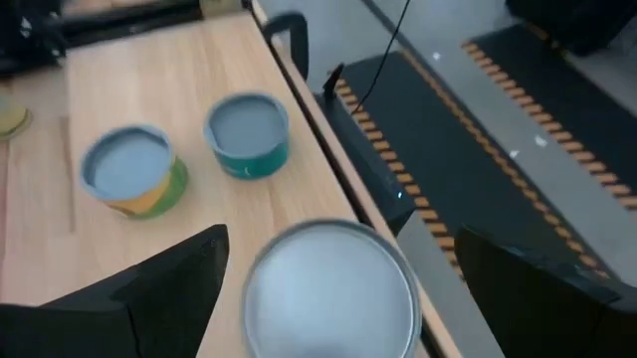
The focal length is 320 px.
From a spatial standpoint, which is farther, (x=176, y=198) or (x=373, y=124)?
(x=373, y=124)

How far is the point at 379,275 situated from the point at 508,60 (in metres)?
2.09

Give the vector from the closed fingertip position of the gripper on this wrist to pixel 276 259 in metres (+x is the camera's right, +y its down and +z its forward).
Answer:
(-0.027, 0.014, 0.025)

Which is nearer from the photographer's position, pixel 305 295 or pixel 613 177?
pixel 305 295

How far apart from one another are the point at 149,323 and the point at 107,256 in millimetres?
197

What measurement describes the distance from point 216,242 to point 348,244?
0.213 ft

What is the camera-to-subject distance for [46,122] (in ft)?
1.53

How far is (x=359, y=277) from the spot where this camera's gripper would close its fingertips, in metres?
0.03

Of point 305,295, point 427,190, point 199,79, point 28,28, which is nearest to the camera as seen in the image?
point 305,295

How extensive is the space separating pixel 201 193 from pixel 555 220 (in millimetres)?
1504

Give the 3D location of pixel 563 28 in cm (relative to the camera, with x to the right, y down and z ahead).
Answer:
(133.9, -82.8, 173.9)

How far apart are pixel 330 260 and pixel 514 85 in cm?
195.4

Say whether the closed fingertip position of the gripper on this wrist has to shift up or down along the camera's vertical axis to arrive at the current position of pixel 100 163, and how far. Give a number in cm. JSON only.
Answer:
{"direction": "up", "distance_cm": 3.1}

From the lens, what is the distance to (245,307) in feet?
0.40

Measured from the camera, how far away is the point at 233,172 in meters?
0.25

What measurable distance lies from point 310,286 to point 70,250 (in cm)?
37.7

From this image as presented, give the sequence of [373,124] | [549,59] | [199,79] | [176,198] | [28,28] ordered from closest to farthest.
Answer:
[176,198] → [199,79] → [28,28] → [373,124] → [549,59]

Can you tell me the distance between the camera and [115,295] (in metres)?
0.06

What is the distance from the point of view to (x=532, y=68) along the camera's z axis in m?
1.76

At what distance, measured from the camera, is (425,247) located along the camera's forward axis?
1.24 meters

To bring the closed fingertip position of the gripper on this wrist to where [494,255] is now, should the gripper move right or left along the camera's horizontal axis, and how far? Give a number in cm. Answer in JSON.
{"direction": "right", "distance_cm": 3.8}

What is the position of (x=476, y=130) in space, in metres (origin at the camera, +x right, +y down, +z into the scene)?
(0.759, -0.240, 1.537)

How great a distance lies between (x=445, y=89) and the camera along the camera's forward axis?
1675 mm

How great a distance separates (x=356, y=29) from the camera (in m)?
1.93

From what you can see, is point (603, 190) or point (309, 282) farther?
point (603, 190)

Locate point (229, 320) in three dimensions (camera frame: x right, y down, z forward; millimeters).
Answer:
(-56, 90, 207)

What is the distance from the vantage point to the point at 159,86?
1.013 feet
